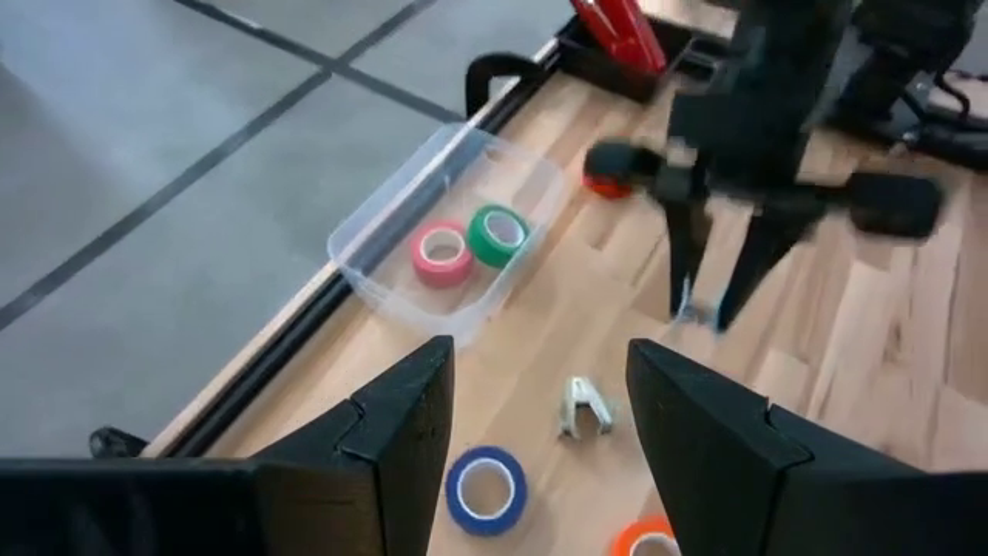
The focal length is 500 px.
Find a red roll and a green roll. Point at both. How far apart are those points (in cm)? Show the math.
Red roll: at (440, 254), depth ≈ 49.7 cm
Green roll: at (499, 229), depth ≈ 48.4 cm
Offset in the image plane ≈ 6.3 cm
Depth offset = 49.7 - 48.4 = 1.3 cm
Straight-line distance = sqrt(offset in the image plane^2 + depth offset^2) = sqrt(6.3^2 + 1.3^2) = 6.4 cm
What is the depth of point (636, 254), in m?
0.514
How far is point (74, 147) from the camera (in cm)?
186.1
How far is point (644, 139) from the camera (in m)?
0.605
